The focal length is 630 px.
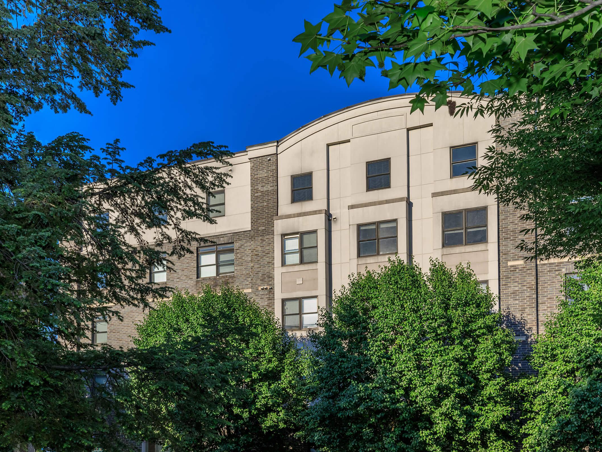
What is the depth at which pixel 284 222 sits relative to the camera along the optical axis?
30.4 metres

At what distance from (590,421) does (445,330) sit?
5237mm

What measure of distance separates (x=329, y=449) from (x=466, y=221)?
36.1 feet

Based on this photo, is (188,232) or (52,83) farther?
(188,232)

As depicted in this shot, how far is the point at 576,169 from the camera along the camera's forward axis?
39.2 ft

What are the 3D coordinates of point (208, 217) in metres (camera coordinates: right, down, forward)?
(-2.42, -0.23, 16.43)

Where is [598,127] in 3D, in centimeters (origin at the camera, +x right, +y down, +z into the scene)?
(518, -171, 1095)

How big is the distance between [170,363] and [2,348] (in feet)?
10.5

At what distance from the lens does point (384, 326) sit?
2242 centimetres

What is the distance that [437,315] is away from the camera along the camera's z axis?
72.6 ft

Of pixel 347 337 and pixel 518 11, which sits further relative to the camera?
pixel 347 337

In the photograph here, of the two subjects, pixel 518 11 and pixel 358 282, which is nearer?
pixel 518 11

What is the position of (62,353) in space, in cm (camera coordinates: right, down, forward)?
(-428, 229, 1120)

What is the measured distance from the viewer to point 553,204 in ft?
41.0

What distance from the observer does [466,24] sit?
4472 millimetres

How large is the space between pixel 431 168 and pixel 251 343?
10.9 metres

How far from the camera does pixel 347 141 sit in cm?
2990

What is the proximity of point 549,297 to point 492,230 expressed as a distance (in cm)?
344

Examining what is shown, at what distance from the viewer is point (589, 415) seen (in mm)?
19250

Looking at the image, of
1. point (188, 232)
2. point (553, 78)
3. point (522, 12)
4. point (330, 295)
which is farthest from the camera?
point (330, 295)

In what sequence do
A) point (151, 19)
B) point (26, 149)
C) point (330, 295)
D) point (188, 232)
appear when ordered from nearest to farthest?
point (26, 149), point (151, 19), point (188, 232), point (330, 295)

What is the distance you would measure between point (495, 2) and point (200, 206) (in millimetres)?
11750

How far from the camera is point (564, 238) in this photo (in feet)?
47.5
